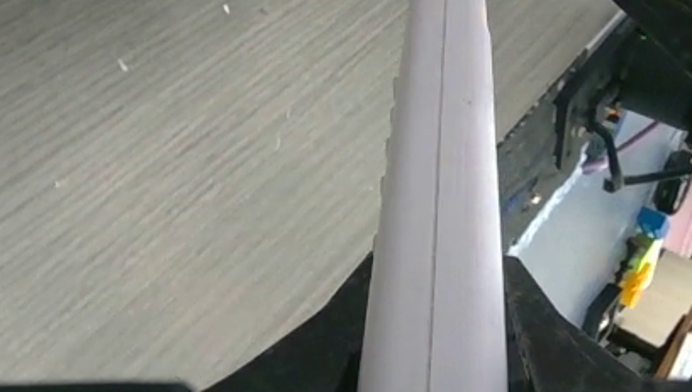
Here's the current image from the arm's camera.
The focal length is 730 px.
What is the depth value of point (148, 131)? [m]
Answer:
0.207 m from the camera.
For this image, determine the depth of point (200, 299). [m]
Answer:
0.257 m, roughly.
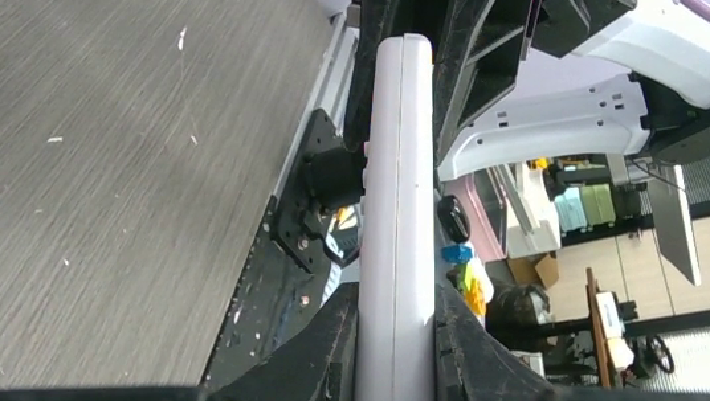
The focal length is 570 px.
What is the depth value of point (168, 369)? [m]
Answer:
0.396 m from the camera.
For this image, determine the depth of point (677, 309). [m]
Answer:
3.877 m, roughly.
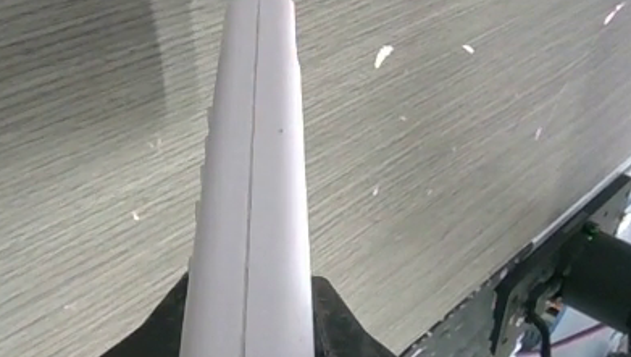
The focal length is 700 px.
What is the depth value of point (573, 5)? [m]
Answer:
0.387 m from the camera.
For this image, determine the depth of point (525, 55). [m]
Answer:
0.367 m, roughly.
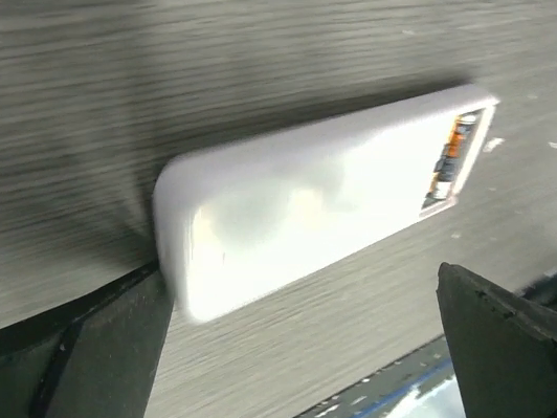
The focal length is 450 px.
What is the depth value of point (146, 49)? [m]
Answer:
0.107 m from the camera.
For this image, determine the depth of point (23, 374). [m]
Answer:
0.075 m, roughly.
